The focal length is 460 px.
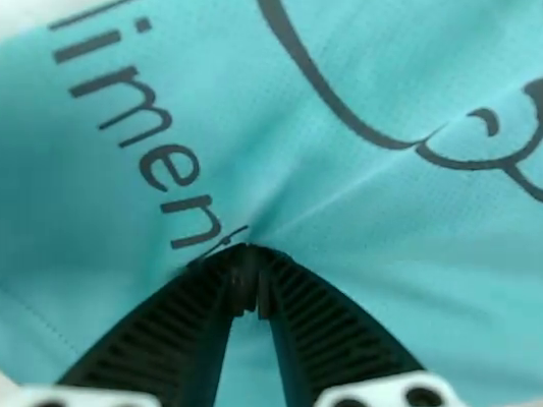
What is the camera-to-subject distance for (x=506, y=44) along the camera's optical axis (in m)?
0.102

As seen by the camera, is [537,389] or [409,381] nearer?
[409,381]

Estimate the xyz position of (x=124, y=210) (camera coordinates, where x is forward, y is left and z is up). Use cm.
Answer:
(12.0, 3.8, -0.2)

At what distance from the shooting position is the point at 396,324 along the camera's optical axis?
14.2cm

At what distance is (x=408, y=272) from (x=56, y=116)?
101mm

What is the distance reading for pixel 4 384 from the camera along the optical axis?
134 millimetres

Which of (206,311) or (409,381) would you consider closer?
(409,381)

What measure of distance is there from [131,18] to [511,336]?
0.141 meters

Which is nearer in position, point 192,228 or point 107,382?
point 107,382

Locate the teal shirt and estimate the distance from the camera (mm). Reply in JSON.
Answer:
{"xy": [390, 208], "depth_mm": 122}

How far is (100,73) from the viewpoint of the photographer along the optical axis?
0.334ft

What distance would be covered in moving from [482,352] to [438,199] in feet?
0.197

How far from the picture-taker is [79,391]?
0.252ft

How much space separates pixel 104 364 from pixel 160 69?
6.2 cm

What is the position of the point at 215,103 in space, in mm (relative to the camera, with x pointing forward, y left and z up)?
(106, 13, 23)

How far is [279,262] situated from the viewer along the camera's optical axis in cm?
11.8

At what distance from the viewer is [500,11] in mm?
99

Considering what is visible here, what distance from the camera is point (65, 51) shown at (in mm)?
100
